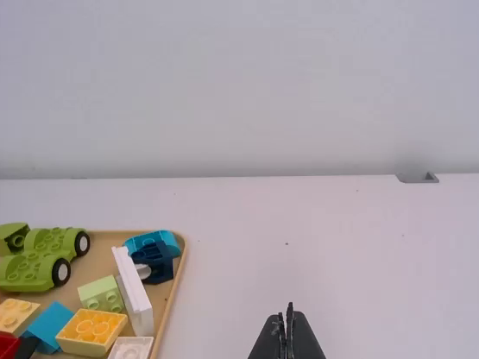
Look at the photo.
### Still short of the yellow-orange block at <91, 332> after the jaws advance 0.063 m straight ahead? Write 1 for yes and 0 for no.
1

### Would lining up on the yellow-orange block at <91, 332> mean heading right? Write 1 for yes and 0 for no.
0

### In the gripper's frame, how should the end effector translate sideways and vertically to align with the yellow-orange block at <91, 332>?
0.158 m left and 0.144 m down

